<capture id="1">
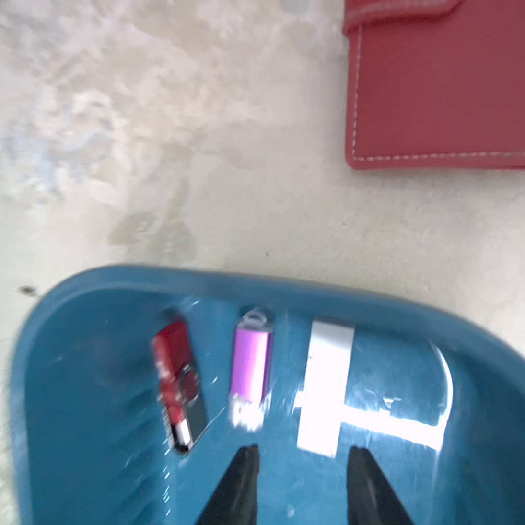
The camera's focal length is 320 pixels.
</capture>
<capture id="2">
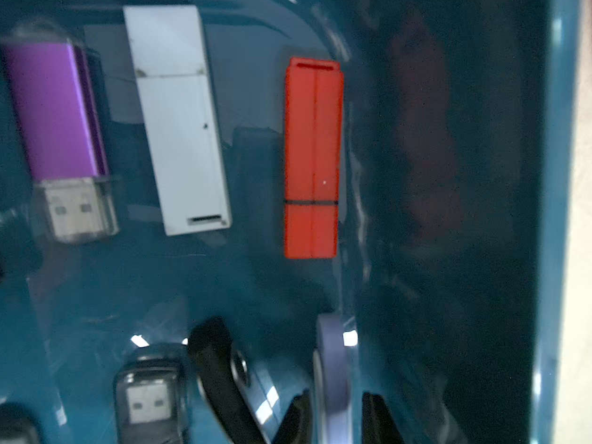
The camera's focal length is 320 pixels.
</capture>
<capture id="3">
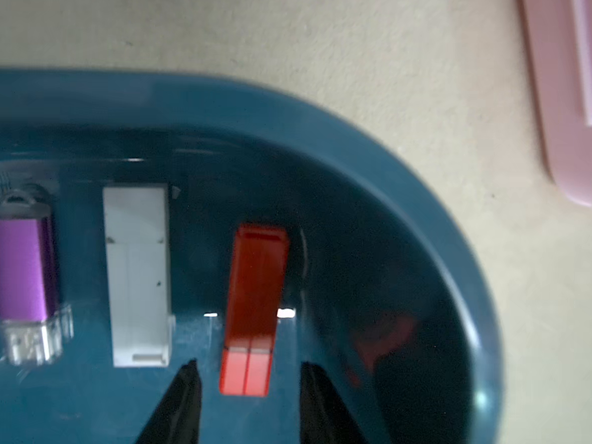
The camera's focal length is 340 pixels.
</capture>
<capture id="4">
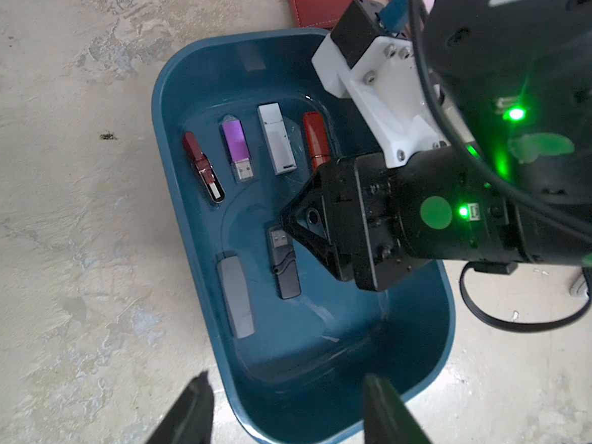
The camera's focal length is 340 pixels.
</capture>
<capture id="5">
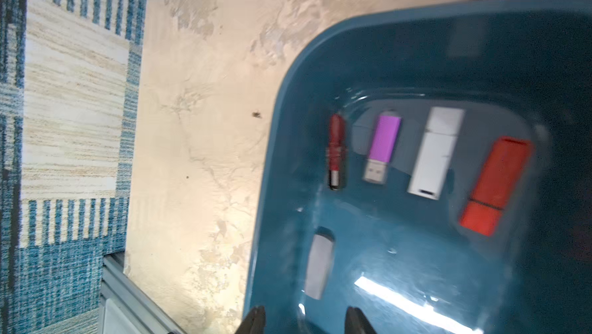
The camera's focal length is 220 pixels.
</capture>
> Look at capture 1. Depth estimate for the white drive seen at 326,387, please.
Along the camera's viewing axis, the white drive seen at 326,387 is 14.8cm out.
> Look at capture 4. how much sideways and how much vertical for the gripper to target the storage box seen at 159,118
The end effector points straight at the storage box seen at 159,118 after shifting 8.2cm left and 3.8cm up.
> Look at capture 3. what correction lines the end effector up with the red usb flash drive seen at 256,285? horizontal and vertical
To point right at the red usb flash drive seen at 256,285, I need to shift 0.0cm left and 1.9cm up.
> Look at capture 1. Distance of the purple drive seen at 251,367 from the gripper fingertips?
The distance separating the purple drive seen at 251,367 from the fingertips is 6.0cm.
